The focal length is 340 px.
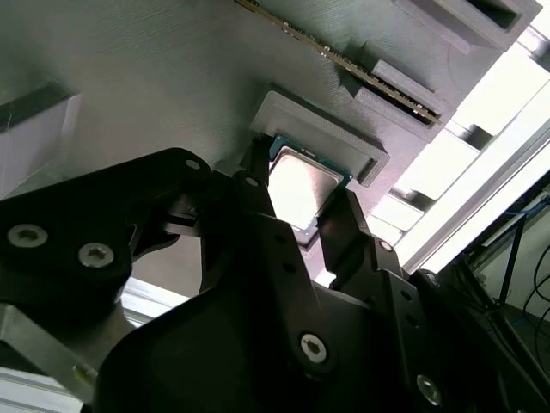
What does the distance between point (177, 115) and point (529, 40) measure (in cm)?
14.7

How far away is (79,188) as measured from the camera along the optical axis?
0.08 metres

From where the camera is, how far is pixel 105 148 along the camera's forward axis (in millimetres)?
153

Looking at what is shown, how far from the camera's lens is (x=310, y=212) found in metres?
0.16

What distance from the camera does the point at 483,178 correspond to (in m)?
0.17

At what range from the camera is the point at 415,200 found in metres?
0.18

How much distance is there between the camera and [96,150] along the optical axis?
0.15 meters

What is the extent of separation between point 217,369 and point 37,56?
0.14 metres

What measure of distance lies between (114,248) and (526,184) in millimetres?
190

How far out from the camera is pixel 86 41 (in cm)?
13.0

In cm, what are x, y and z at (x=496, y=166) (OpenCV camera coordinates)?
(11.0, -1.8, 16.7)

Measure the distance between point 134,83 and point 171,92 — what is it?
0.01 meters

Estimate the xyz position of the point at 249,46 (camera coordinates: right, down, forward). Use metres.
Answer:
(-0.009, -0.060, 0.131)

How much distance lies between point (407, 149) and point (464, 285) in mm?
1152

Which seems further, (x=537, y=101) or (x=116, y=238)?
(x=537, y=101)

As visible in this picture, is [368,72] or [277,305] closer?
[277,305]

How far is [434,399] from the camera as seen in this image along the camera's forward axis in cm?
6.6

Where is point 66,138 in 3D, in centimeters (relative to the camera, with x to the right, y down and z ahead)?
(-9.2, -2.9, 14.9)

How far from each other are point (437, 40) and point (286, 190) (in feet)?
0.27

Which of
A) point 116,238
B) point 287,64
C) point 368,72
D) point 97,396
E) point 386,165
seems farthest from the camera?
point 386,165

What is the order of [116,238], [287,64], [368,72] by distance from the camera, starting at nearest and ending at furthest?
[116,238] → [368,72] → [287,64]

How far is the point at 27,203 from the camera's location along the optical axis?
7.2cm
